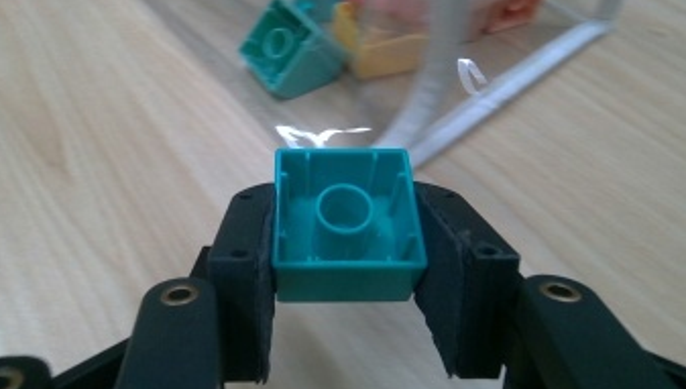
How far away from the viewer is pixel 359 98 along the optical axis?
20.2 cm

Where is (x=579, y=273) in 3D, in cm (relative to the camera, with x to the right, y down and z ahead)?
(8.4, 2.8, 16.5)

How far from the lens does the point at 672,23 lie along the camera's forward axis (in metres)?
0.271

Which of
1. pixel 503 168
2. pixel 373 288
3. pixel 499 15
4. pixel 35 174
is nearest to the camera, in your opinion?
pixel 373 288

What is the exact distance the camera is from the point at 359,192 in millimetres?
91

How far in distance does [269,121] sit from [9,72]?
0.120 meters

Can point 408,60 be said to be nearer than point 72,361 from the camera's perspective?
No

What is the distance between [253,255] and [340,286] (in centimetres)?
2.4

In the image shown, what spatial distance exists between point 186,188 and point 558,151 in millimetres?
157

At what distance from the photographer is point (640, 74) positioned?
0.782 ft

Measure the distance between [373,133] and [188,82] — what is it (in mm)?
86

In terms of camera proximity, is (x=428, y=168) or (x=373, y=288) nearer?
(x=373, y=288)

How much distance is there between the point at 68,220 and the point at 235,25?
0.127 m

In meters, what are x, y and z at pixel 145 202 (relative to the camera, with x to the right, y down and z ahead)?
(-0.073, 0.003, 0.158)

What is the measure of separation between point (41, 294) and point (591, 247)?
7.60 inches

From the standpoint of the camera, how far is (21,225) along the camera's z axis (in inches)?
5.74

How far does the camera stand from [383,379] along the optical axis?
0.135 m

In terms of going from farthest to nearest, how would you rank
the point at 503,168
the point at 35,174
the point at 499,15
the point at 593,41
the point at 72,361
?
the point at 593,41
the point at 499,15
the point at 503,168
the point at 35,174
the point at 72,361

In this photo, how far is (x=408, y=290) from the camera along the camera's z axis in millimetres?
91

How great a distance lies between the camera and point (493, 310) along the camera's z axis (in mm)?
74

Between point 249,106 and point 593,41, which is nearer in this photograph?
point 249,106

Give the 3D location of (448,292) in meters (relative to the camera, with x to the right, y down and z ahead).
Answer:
(0.018, 0.017, 0.078)

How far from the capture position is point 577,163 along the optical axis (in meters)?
0.197
